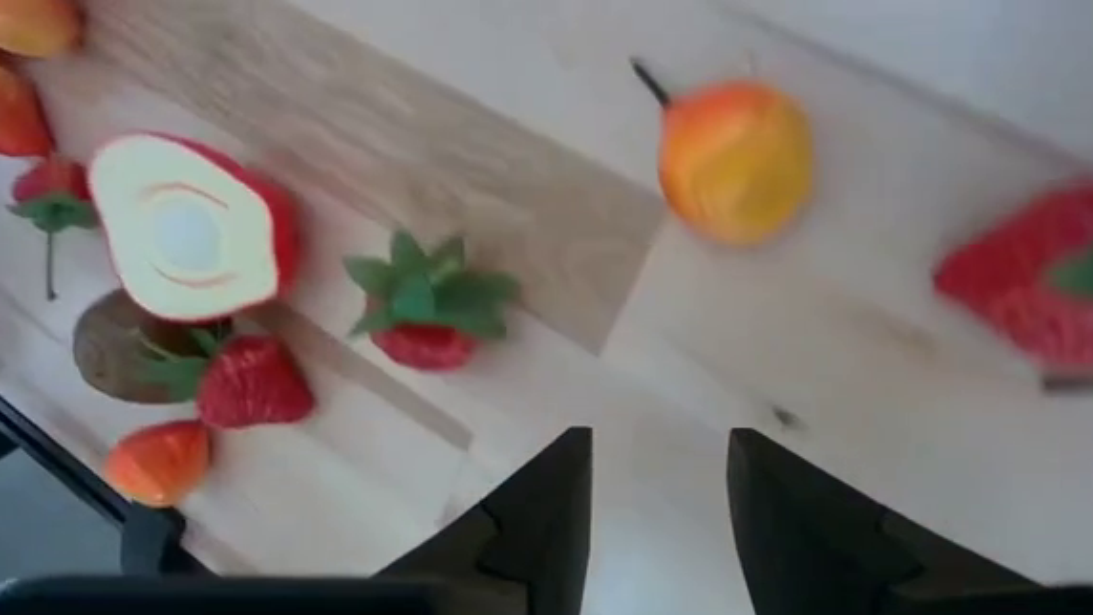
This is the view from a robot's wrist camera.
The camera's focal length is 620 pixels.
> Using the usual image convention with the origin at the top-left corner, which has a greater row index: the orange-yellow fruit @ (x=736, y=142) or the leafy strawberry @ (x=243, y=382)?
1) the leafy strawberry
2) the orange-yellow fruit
1
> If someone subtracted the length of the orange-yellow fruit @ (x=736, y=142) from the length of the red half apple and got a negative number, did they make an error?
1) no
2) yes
2
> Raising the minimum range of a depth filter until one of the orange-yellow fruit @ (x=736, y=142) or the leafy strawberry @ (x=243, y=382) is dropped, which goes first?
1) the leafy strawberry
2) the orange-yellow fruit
2
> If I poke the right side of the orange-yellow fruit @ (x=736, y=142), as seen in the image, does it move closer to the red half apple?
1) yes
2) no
1
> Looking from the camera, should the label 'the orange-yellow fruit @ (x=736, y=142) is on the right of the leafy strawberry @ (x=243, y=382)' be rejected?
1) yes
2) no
2
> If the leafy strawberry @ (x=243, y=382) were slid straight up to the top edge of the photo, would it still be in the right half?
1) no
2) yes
1
